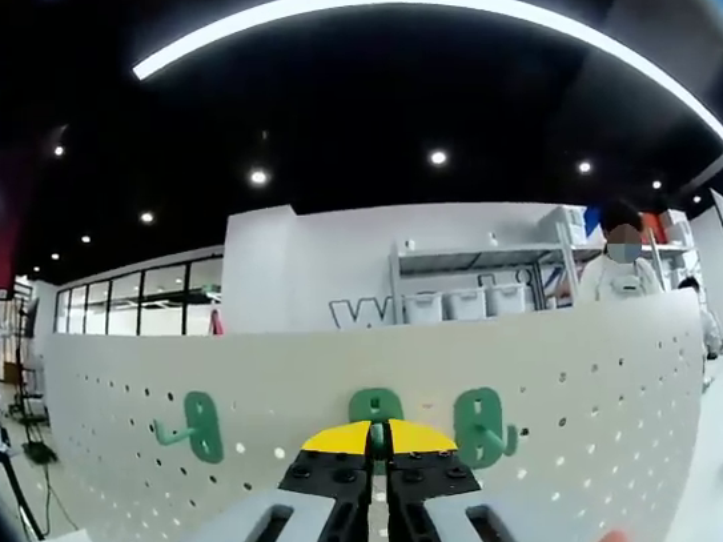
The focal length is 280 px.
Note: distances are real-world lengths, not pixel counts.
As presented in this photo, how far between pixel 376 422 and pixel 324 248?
268.3 centimetres

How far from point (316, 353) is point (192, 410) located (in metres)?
0.090

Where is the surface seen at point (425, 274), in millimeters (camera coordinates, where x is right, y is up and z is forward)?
(587, -34, 2548)

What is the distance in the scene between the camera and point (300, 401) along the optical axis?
128 millimetres

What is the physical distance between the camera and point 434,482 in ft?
0.196

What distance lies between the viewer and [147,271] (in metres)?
3.496

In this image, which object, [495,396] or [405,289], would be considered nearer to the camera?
[495,396]

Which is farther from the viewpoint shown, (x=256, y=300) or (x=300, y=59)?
(x=256, y=300)

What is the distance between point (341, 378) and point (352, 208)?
3087 millimetres

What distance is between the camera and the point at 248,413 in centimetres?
12.8

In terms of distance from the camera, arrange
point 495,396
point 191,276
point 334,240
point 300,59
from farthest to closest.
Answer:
point 191,276
point 334,240
point 300,59
point 495,396

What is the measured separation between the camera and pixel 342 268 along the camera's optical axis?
8.808 ft

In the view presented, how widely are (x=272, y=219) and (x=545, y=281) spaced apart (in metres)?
2.878

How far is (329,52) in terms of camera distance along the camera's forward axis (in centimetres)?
157.2

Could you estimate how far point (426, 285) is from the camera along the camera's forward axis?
254.2 cm

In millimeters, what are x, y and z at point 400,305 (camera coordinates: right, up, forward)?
(277, -249, 2000)

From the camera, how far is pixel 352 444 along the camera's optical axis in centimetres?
8.2

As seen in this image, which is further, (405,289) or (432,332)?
(405,289)

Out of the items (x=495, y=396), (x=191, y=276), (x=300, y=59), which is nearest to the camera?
(x=495, y=396)

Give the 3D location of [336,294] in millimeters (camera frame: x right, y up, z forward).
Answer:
(-236, -222, 2609)

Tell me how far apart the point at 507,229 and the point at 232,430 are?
3.094m

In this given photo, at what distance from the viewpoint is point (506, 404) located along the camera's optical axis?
0.382 feet

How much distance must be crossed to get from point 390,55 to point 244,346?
2.189m
